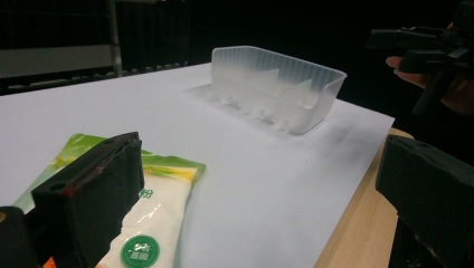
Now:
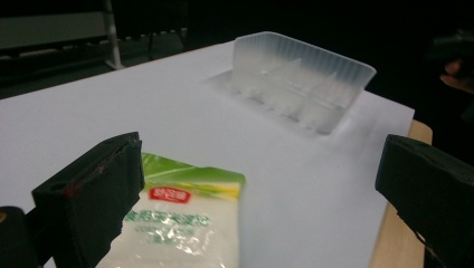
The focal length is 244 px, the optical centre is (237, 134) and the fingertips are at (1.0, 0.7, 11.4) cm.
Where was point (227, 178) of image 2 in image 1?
[186, 164]
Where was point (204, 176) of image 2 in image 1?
[162, 162]
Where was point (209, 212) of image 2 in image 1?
[156, 188]
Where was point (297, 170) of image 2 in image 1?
[263, 163]
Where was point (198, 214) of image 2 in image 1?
[144, 188]
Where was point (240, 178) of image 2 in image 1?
[200, 166]
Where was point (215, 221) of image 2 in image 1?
[161, 195]
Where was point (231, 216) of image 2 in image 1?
[180, 192]
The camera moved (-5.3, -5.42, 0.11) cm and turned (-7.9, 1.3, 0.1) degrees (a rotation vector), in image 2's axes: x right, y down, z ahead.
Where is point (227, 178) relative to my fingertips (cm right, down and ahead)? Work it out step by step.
Match in image 1: (186, 164)
Lens distortion: small
Without the rotation = (186, 164) rotated by (7.9, -1.3, -0.1) degrees = (181, 130)
Parallax in y = 130 − 178 = -48 px
Pixels from centre = 130 − 134 = -4 px
Depth = (focal length × move down − pixels from centre × move ahead) / parallax = (244 × (-5.42) − (-4) × 0.11) / (-48) = (-1322.48 − (-0.44)) / (-48) = -1322.04 / (-48) = 27.5 cm
Right of the camera = (x − centre x) × depth / focal length = (227 − 237) × 27.5 / 244 = -1.1 cm
Down from the camera = (y − centre y) × depth / focal length = (178 − 134) × 27.5 / 244 = 5.0 cm
From the fingertips = (right, down, depth) − fingertips = (-1.1, 5.0, 27.5) − (1.0, 0.7, 11.4) = (-2.1, 4.3, 16.1) cm
If I closed now, would that point be between the fingertips? no
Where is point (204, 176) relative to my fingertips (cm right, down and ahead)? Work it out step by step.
Match in image 1: (162, 162)
Lens distortion: small
Without the rotation = (162, 162) rotated by (7.9, -1.3, -0.1) degrees = (156, 128)
Parallax in x = 156 − 204 = -48 px
Pixels from centre = 156 − 237 = -81 px
Depth = (focal length × move right − pixels from centre × move ahead) / parallax = (244 × (-5.3) − (-81) × 0.11) / (-48) = (-1293.2 − (-8.91)) / (-48) = -1284.29 / (-48) = 26.8 cm
Right of the camera = (x − centre x) × depth / focal length = (204 − 237) × 26.8 / 244 = -3.6 cm
Down from the camera = (y − centre y) × depth / focal length = (176 − 134) × 26.8 / 244 = 4.6 cm
From the fingertips = (right, down, depth) − fingertips = (-3.6, 4.6, 26.8) − (1.0, 0.7, 11.4) = (-4.6, 3.9, 15.4) cm
If I closed now, would that point be between the fingertips? no
